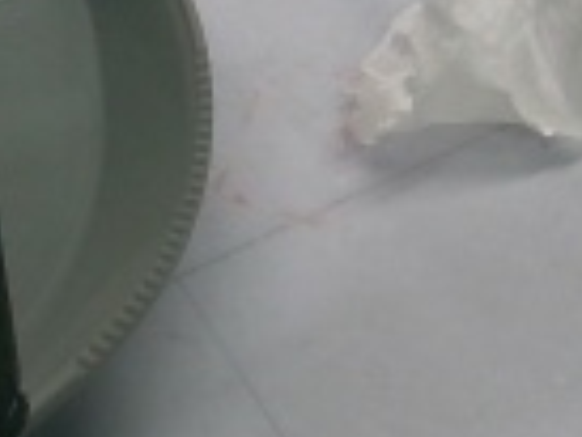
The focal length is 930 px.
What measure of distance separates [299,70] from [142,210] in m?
0.063

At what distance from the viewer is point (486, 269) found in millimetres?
193

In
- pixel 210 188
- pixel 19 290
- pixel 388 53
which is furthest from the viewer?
pixel 388 53

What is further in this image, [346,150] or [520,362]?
[346,150]

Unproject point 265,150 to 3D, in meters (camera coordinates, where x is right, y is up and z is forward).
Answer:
(-0.005, 0.014, 0.201)

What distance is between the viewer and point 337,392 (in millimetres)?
171

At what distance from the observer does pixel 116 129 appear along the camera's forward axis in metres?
0.194

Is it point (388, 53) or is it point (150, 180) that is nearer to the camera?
point (150, 180)

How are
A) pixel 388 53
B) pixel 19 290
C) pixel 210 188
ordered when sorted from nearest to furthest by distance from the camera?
pixel 19 290 < pixel 210 188 < pixel 388 53

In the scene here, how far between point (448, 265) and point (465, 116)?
40mm

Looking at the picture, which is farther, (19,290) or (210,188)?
(210,188)

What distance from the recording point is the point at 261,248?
0.612ft

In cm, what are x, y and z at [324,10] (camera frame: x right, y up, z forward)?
(0.8, 4.9, 22.9)

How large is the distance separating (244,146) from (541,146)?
7.0cm

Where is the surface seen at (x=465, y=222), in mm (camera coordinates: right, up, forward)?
(38, -1, 200)

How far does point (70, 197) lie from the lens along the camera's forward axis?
185 millimetres

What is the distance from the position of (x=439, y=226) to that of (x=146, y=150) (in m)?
0.063

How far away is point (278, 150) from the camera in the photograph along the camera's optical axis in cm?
20.2

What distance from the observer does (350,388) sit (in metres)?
0.172

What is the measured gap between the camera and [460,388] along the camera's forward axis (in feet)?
0.577

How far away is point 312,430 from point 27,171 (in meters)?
0.077

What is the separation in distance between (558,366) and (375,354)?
3.8cm

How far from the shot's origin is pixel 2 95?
0.197 metres
